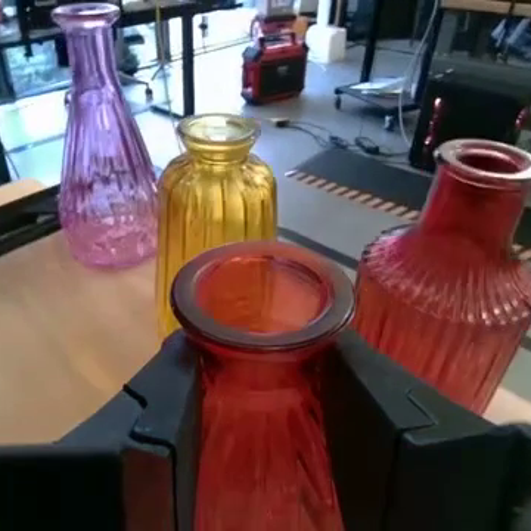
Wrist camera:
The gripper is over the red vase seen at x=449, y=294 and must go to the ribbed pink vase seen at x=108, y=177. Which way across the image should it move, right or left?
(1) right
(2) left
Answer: 2
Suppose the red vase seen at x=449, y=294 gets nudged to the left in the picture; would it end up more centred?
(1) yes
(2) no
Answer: 1
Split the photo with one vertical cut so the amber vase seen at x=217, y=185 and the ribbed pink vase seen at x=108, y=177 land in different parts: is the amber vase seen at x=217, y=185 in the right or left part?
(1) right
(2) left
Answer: 1
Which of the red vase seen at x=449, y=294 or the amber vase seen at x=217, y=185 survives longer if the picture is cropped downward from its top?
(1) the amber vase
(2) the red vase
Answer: 2
